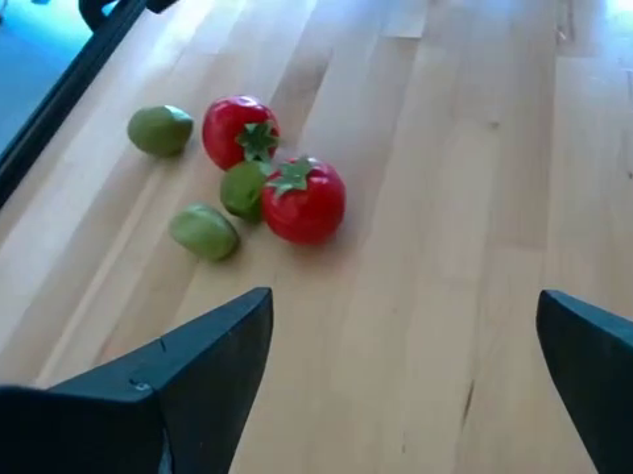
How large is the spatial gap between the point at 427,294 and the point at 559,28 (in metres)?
0.33

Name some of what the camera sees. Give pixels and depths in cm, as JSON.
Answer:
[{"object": "small green fruit", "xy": [243, 188], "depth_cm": 36.1}]

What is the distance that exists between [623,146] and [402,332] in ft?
0.83

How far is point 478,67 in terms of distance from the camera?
0.42 metres

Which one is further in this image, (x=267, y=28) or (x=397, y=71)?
(x=267, y=28)

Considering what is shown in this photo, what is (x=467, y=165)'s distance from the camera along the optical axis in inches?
14.47

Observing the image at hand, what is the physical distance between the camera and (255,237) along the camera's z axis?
1.247 feet

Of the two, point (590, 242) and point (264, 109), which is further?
point (264, 109)

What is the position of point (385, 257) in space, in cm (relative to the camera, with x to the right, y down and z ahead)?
(5.7, 1.7, 34.3)

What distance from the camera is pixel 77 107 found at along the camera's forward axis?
1.710 feet

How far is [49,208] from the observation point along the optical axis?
450mm

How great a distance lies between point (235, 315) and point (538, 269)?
11.25 inches

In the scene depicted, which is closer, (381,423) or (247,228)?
(381,423)

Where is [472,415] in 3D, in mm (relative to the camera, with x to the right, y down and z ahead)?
(105, 120, 274)

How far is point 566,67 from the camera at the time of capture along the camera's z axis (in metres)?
0.40

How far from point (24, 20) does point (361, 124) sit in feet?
9.21

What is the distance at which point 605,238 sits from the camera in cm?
30.9

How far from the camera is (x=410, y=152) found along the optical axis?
0.39m
